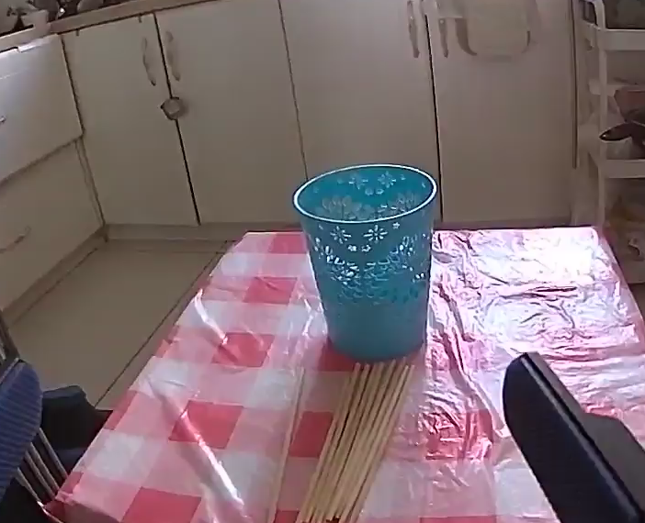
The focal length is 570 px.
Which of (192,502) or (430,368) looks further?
(430,368)

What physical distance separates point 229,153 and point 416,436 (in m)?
1.26

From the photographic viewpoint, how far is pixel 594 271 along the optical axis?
60.8 cm

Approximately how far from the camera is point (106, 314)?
1457mm

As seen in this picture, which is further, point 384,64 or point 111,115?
point 111,115

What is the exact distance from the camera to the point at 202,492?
41.1cm

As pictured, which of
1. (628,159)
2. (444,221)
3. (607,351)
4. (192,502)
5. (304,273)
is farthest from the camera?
(444,221)

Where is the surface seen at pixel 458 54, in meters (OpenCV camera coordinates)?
(0.343, -0.499, 1.290)

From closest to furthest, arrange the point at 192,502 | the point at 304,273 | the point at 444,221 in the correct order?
the point at 192,502
the point at 304,273
the point at 444,221

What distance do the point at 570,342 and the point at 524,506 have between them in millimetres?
203

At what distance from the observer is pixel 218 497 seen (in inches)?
15.94

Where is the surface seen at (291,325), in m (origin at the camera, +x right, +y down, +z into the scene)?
(-0.033, 0.069, 0.610)

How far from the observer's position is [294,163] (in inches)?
60.96

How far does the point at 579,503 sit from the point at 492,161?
1411 millimetres

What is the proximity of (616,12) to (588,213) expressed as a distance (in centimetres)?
48.3

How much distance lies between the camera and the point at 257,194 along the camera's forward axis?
1.62 metres

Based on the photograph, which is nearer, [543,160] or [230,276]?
[230,276]

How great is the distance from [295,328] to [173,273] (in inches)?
42.96

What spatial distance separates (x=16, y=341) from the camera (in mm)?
1367

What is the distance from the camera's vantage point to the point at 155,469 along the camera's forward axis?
433 mm

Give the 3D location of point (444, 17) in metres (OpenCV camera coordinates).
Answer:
(0.305, -0.580, 1.251)

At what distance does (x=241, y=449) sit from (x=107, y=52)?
4.563ft

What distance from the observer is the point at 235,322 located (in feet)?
2.04
